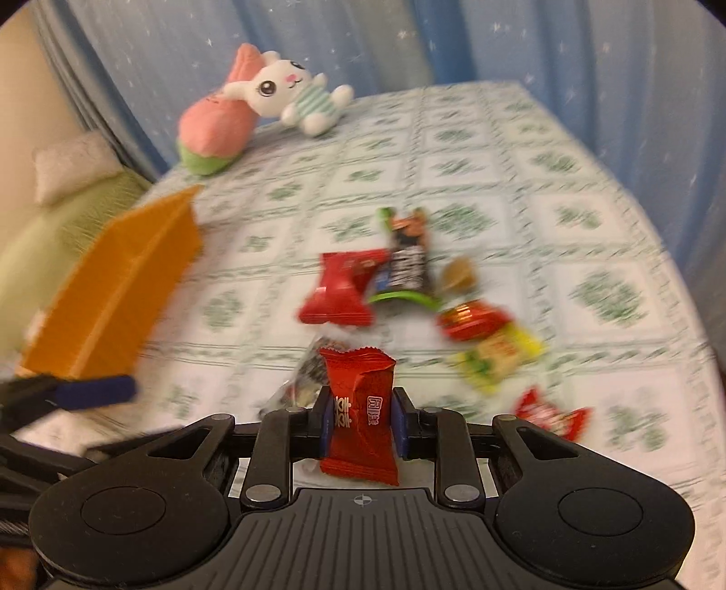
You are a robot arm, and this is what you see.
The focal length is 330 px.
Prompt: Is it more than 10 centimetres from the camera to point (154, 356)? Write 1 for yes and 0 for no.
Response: 1

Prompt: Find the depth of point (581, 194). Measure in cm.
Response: 24.5

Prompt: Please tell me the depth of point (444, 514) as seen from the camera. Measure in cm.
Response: 5.1

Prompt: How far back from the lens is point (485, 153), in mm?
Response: 322

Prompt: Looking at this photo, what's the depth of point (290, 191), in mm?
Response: 380

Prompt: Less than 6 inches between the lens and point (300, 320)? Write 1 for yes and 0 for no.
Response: 0

